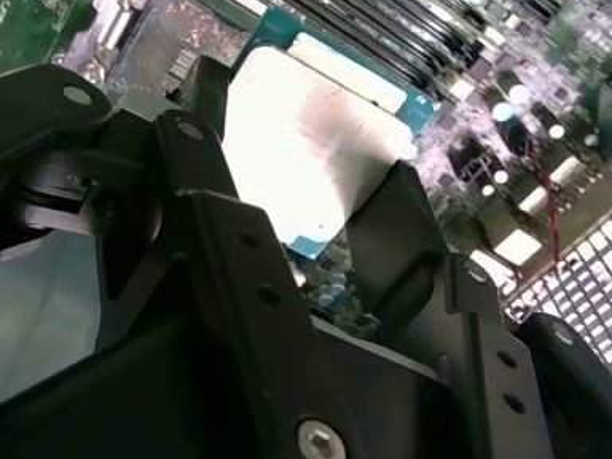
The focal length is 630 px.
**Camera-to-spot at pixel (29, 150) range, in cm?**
Approx. 8.8 cm.

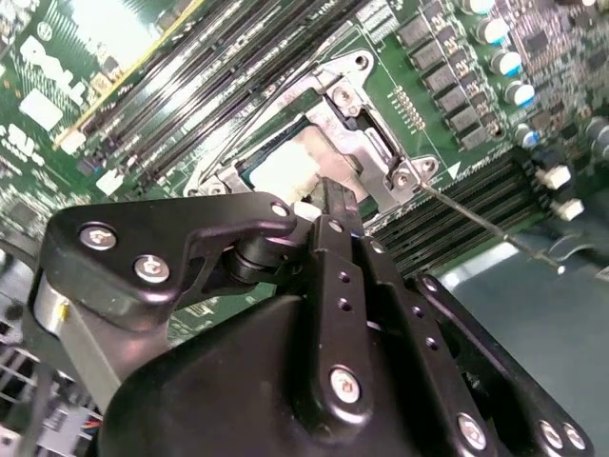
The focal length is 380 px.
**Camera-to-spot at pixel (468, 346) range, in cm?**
Approx. 10.2 cm.

